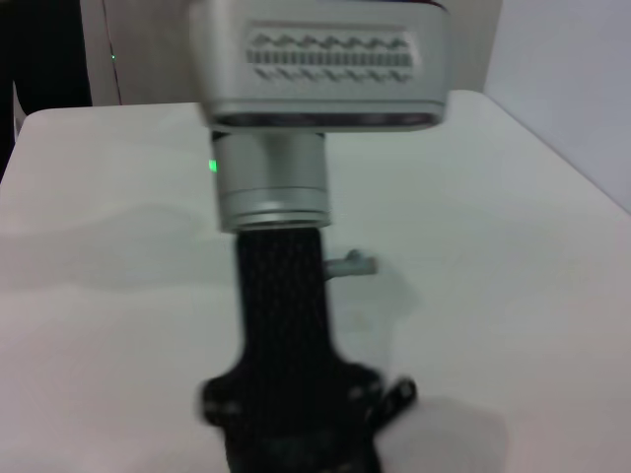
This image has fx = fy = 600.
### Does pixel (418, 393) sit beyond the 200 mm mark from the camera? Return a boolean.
true

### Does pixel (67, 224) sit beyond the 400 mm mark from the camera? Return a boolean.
true

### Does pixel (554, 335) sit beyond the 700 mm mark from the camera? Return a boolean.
false

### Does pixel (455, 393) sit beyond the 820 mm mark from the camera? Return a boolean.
false

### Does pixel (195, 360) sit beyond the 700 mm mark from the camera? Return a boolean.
false

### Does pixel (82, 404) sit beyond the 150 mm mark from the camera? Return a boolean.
true

